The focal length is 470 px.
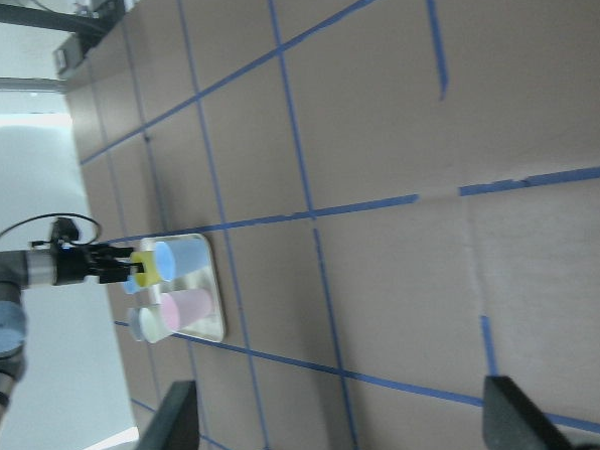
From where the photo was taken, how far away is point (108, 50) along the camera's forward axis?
43.47 inches

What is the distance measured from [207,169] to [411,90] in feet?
1.499

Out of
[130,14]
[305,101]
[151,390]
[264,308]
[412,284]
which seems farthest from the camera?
[151,390]

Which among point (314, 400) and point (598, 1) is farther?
point (314, 400)

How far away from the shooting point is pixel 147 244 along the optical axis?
111.6cm

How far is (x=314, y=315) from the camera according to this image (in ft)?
2.355

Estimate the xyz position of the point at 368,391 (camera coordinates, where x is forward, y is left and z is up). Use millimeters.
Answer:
(659, -97, -233)

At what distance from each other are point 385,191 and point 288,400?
16.88 inches

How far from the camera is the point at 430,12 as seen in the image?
0.492m

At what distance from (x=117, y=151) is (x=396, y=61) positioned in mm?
846

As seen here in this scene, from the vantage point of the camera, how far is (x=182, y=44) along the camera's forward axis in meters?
0.857

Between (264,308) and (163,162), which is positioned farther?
(163,162)

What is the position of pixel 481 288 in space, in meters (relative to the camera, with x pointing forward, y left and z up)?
(0.504, -0.196, -0.068)

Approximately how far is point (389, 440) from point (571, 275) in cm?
35.2

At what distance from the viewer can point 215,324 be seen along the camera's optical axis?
3.077 feet

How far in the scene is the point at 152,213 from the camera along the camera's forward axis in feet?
3.540

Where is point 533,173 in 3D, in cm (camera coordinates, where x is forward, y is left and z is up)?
(44.4, -22.2, 4.9)

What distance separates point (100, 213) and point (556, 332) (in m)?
1.205

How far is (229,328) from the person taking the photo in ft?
2.991

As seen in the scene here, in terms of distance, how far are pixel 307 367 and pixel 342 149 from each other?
1.178 ft

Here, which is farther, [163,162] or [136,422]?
[136,422]

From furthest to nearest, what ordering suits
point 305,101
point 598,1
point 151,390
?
point 151,390, point 305,101, point 598,1

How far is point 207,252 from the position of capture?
35.68 inches
